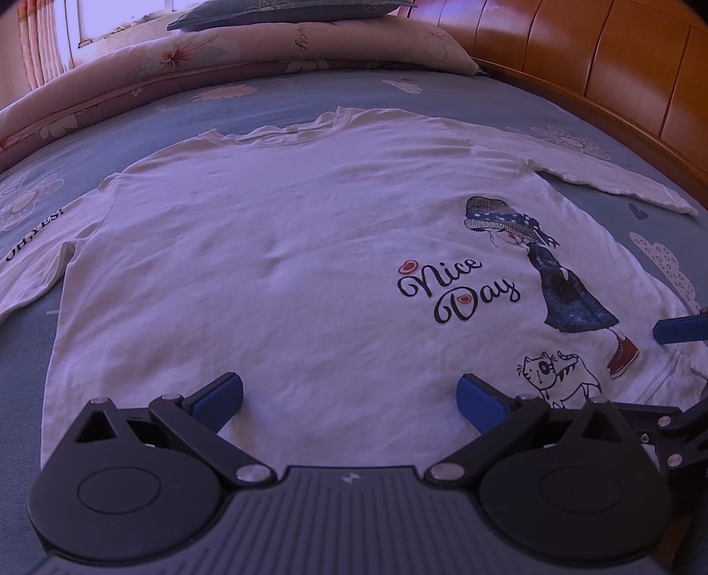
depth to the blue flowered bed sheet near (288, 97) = 517 mm
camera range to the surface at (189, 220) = 237 mm
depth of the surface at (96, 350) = 151 mm
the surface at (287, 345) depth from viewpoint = 166 mm
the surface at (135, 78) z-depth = 570 mm
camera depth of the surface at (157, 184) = 283 mm
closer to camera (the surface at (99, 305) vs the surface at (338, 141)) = The surface at (99, 305)
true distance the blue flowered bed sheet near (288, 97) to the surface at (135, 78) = 486 mm
